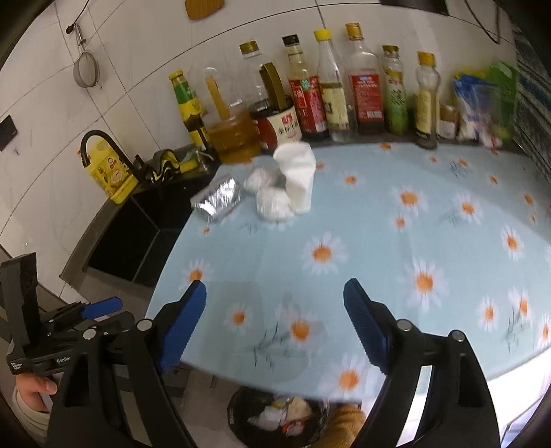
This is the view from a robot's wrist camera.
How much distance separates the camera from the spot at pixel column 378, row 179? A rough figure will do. 12 inches
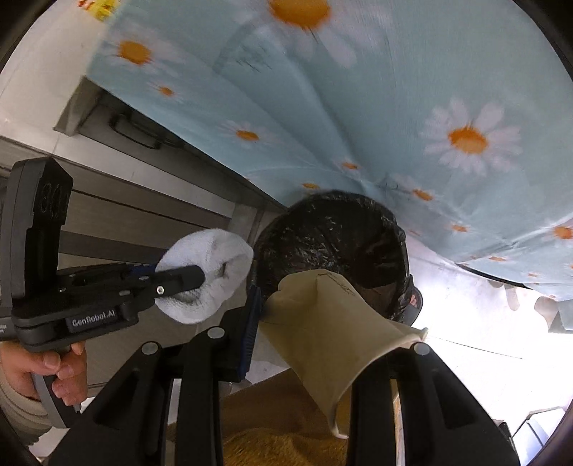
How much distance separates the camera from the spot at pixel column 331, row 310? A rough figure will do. 3 inches
